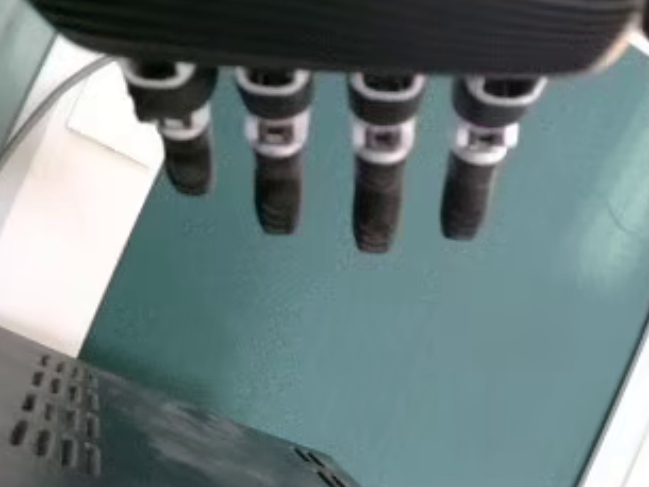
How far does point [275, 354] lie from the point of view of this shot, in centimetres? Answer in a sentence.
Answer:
Along the camera's viewing axis, point [275, 354] is 72.6 centimetres out.
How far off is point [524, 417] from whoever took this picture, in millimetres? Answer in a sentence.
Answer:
Point [524, 417] appears at a camera distance of 813 millimetres.
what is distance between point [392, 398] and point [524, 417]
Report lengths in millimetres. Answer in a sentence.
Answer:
A string stretched from point [392, 398] to point [524, 417] would measure 151 millimetres.
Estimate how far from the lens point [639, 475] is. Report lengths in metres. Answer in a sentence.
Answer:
Point [639, 475] is at a depth of 0.846 metres.
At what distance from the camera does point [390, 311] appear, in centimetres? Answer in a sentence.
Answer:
The depth of point [390, 311] is 76.3 centimetres.
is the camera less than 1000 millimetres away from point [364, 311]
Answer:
Yes.
